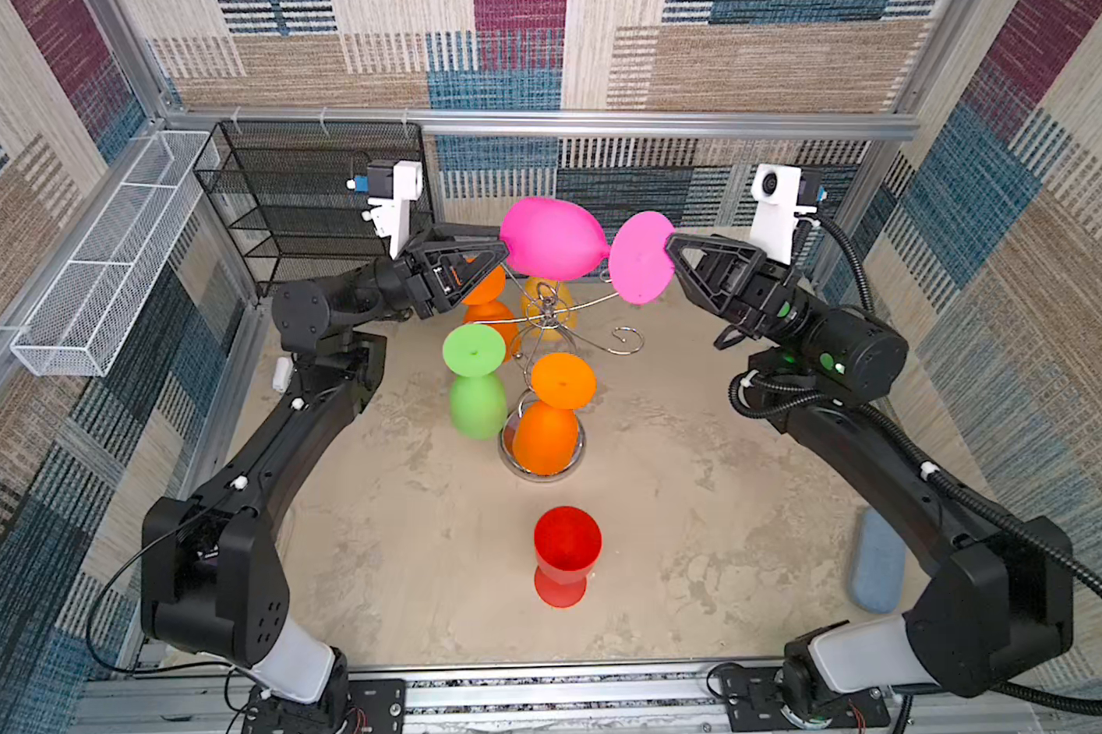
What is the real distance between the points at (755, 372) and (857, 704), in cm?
49.3
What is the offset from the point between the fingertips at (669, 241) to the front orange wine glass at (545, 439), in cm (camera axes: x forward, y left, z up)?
23.1, 9.1, -20.7
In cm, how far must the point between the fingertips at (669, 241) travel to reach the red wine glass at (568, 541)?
47.6
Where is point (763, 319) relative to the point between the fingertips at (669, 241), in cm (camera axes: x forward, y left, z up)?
-0.3, -7.8, -6.6
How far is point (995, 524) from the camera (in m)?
0.441
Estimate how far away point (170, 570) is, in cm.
44.4
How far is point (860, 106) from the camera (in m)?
0.988
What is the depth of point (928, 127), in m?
0.942
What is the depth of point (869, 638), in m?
0.565
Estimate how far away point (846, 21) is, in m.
0.876
